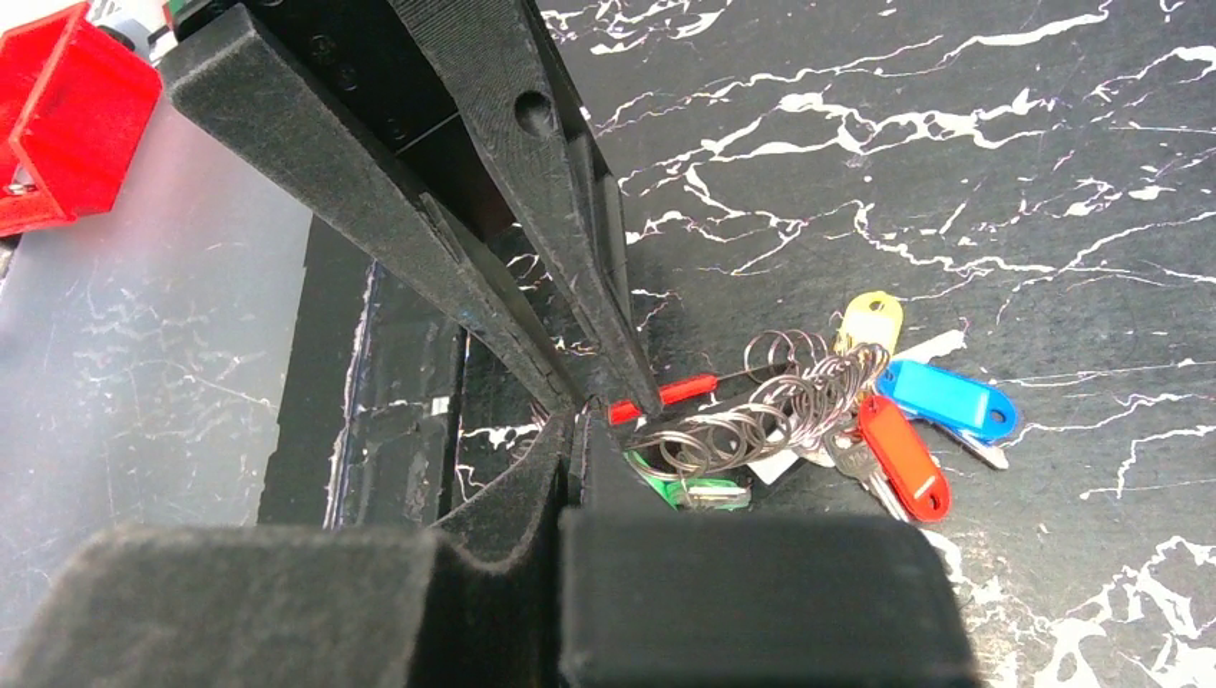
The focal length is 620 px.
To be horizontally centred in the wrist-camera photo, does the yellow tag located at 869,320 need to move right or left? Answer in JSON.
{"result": "left"}
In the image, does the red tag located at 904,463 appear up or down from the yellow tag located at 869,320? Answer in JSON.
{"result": "down"}
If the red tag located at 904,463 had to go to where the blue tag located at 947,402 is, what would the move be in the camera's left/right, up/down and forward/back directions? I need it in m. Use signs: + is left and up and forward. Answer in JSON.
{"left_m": -0.016, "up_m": 0.022, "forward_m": 0.001}
